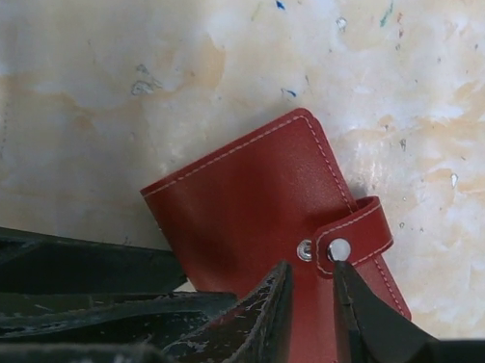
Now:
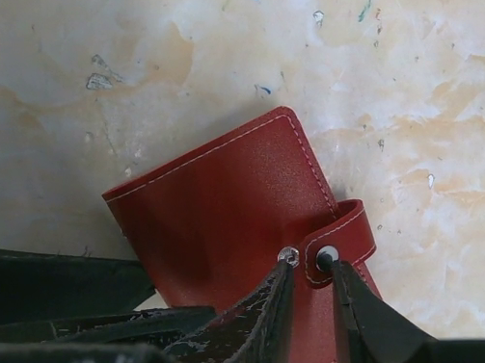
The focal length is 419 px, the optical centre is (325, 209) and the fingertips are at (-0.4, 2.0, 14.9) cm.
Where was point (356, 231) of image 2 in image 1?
[371, 225]
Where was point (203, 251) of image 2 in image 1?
[230, 242]
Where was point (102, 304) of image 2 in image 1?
[141, 287]
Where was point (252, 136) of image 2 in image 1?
[272, 136]
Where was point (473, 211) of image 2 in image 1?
out of view
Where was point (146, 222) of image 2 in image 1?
[176, 215]
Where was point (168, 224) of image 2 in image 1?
[198, 216]
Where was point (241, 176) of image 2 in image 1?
[264, 173]
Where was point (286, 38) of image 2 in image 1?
[311, 45]
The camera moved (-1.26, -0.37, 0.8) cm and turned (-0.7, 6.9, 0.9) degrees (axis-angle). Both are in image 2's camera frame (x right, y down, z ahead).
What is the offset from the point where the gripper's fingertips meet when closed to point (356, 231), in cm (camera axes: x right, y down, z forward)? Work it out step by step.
Match in image 1: (371, 225)
Lens distortion: small
Corrected for the turn = (371, 225) rotated by (0.7, -6.9, -0.9) degrees = (321, 219)
Shift in x = 321 - 356 = -35 px
Pixels from centre = 321 - 325 = -4 px
Depth = (focal length * move right - pixels from centre * move ahead) / shift = (419 * (-1.26) - (-4) * 0.8) / (-35) = (-527.94 - (-3.2)) / (-35) = -524.74 / (-35) = 15.0 cm
Right of the camera = (x - centre x) * depth / focal length = (356 - 325) * 15.0 / 419 = 1.1 cm
Down from the camera = (y - centre y) * depth / focal length = (231 - 209) * 15.0 / 419 = 0.8 cm
Offset = (right, down, depth) - fingertips = (1.1, 0.8, 15.0) - (-0.4, 2.0, 14.9) = (1.5, -1.2, 0.1) cm
Between the fingers? maybe
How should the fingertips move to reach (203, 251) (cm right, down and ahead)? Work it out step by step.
Match in image 1: (230, 242)
Lens distortion: small
Corrected for the turn = (230, 242) rotated by (0.7, -6.9, -0.9) degrees = (176, 240)
Shift in x = 176 - 203 = -27 px
Pixels from centre = 176 - 325 = -149 px
Depth = (focal length * move right - pixels from centre * move ahead) / shift = (419 * (-1.26) - (-149) * 0.8) / (-27) = (-527.94 - (-119.2)) / (-27) = -408.74 / (-27) = 15.1 cm
Right of the camera = (x - centre x) * depth / focal length = (203 - 325) * 15.1 / 419 = -4.4 cm
Down from the camera = (y - centre y) * depth / focal length = (251 - 209) * 15.1 / 419 = 1.5 cm
Offset = (right, down, depth) - fingertips = (-4.4, 1.5, 15.1) - (-0.4, 2.0, 14.9) = (-4.0, -0.5, 0.2) cm
Between the fingers? maybe
